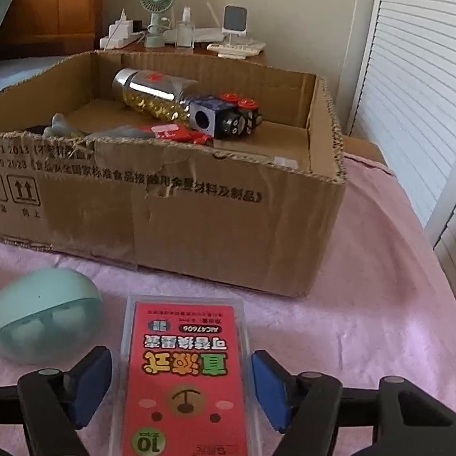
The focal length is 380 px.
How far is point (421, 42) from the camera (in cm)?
58.8
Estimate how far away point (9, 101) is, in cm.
26.1
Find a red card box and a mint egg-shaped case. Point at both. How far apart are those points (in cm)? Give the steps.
Red card box: at (187, 378), depth ~ 13.1 cm
Mint egg-shaped case: at (45, 319), depth ~ 16.0 cm
Offset across the image ~ 6.5 cm
Depth offset = 16.0 - 13.1 = 2.9 cm
Total distance = sqrt(offset across the image**2 + depth offset**2) = sqrt(6.5**2 + 2.9**2) = 7.1 cm
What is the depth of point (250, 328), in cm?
18.6
